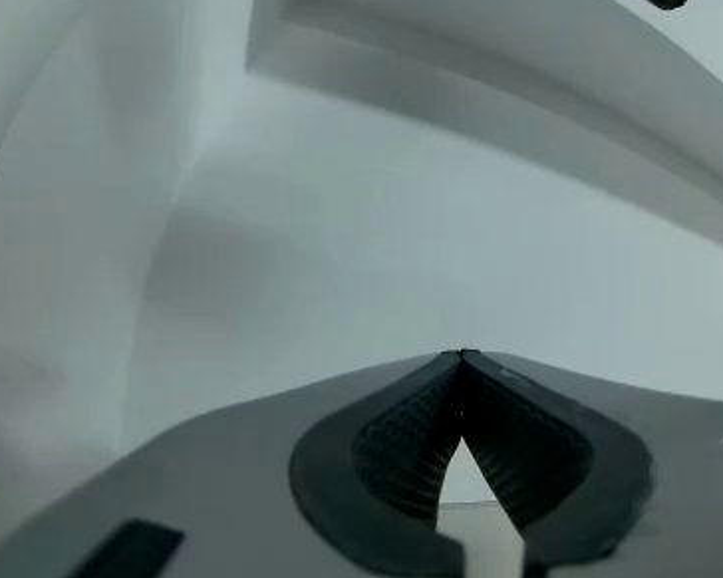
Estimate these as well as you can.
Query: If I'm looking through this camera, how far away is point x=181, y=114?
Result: 25.0 centimeters
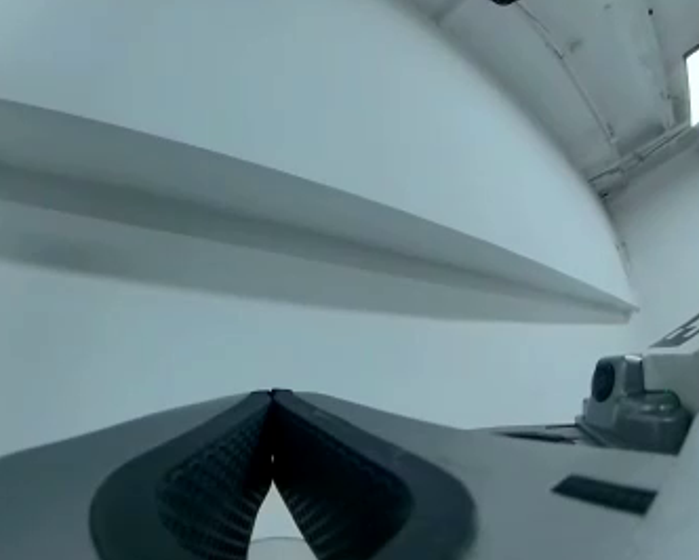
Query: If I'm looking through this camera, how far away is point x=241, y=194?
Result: 46.1 centimeters
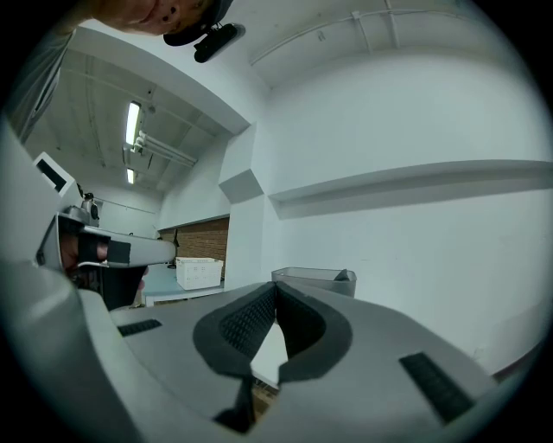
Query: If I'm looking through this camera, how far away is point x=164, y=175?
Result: 309.3 centimeters
